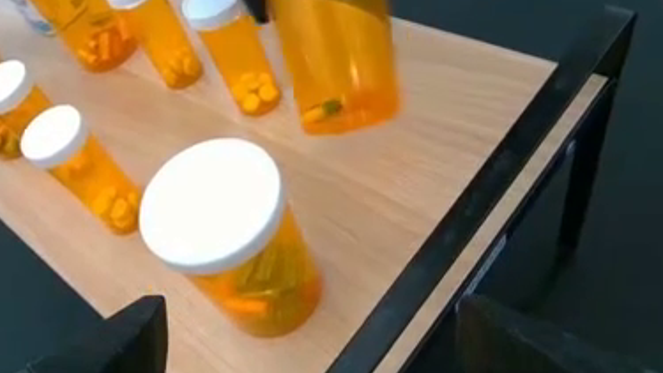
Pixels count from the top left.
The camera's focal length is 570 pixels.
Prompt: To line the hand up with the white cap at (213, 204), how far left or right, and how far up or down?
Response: left by 2.3 centimetres / up by 0.4 centimetres

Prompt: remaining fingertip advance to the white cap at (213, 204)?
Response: approx. 6.4 centimetres

